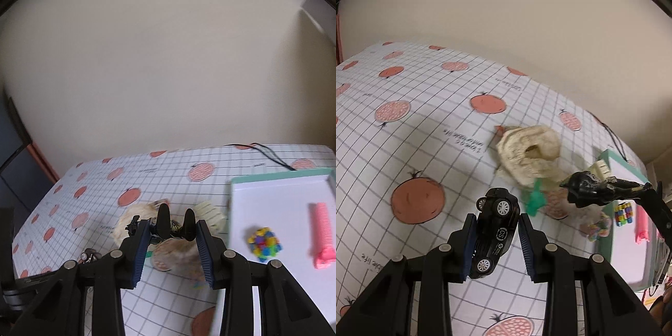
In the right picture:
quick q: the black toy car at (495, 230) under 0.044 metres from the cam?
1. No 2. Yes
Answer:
1
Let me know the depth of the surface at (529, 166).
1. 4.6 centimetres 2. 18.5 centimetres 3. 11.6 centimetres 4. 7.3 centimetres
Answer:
2
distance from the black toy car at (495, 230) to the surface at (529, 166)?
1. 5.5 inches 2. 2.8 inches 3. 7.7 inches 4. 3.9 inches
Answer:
4
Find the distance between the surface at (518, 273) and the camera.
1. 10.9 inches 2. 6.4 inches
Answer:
2
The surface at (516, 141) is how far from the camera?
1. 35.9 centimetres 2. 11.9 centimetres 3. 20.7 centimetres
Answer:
3
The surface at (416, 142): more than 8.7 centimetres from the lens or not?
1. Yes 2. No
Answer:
1
